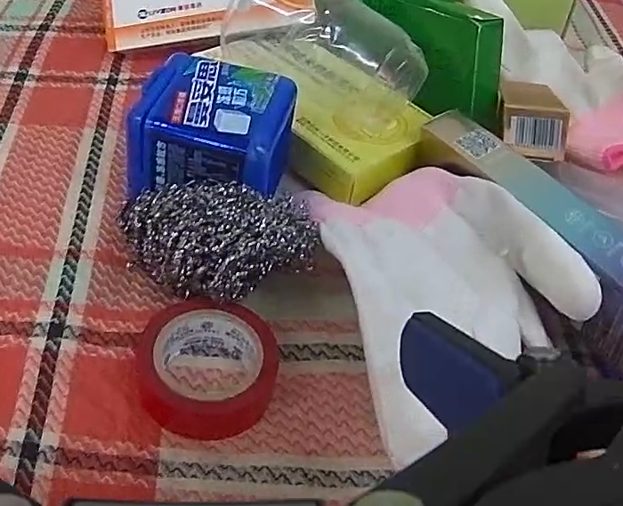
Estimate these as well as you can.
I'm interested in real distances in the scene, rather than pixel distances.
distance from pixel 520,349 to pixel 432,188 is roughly 82mm
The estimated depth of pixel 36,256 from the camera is 246mm.
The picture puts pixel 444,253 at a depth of 240mm.
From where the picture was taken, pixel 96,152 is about 291mm away.
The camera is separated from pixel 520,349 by 220mm.
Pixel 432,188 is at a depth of 271mm.
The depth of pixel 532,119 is 281mm.
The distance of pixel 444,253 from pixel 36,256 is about 157mm.
